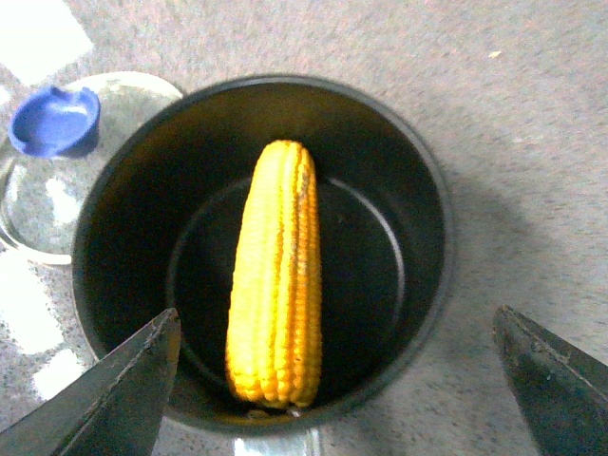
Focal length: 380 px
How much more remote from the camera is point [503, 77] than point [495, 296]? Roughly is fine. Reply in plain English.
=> 0.07 m behind.
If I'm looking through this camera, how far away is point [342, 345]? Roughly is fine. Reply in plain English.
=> 0.22 m or so.
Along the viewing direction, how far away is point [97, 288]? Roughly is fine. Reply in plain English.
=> 0.18 m or so.
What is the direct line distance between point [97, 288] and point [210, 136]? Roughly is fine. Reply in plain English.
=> I'd say 0.11 m.
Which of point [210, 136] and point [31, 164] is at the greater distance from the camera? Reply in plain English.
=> point [31, 164]
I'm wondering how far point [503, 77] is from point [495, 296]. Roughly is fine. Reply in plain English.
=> Somewhere around 0.18 m.
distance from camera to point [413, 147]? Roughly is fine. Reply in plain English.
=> That's 0.18 m.
